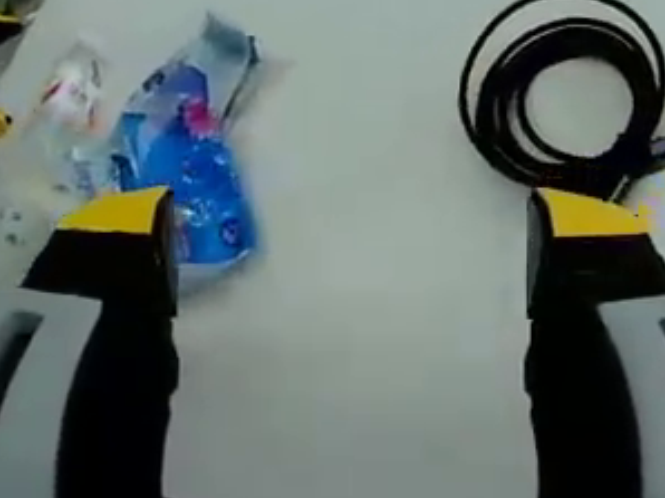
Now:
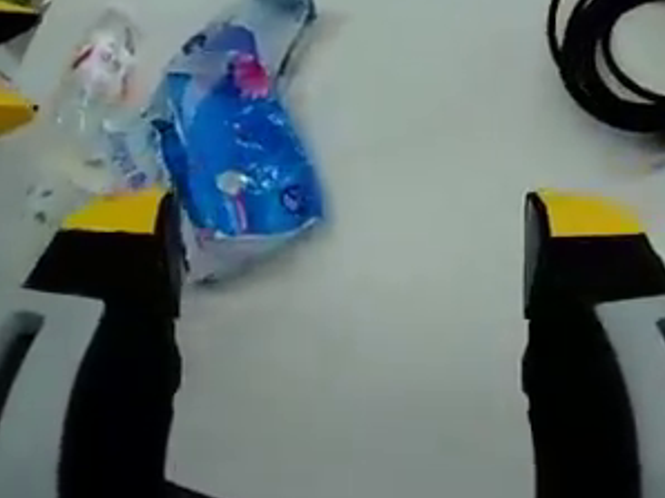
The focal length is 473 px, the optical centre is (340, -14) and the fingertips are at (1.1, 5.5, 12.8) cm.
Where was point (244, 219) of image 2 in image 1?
[187, 249]
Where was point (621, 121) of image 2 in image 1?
[529, 179]
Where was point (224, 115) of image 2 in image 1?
[174, 152]
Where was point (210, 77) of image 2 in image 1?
[163, 117]
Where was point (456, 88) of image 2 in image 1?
[382, 137]
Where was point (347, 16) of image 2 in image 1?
[292, 62]
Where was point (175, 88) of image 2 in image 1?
[130, 127]
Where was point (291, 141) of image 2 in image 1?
[230, 179]
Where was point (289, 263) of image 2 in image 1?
[225, 292]
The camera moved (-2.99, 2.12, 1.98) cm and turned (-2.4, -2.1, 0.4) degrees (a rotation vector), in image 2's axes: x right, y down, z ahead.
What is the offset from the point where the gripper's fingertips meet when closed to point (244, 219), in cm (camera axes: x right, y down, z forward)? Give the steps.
Same point in image 1: (187, 249)
Lens distortion: too large to triangulate
Depth by eye ≈ 23.5 cm
Right of the camera ≈ -5.3 cm
Down from the camera ≈ 12.9 cm
Offset = (right, down, depth) - fingertips = (-5.3, 12.9, 23.5) - (1.1, 5.5, 12.8) = (-6.4, 7.4, 10.7) cm
If I closed now, would that point be between the fingertips? no
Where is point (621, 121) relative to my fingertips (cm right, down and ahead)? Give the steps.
Same point in image 1: (529, 179)
Lens distortion: too large to triangulate
Depth by eye ≈ 18.0 cm
Right of the camera ≈ 12.7 cm
Down from the camera ≈ 6.1 cm
Offset = (right, down, depth) - fingertips = (12.7, 6.1, 18.0) - (1.1, 5.5, 12.8) = (11.6, 0.6, 5.2) cm
If I closed now, would that point be between the fingertips? no
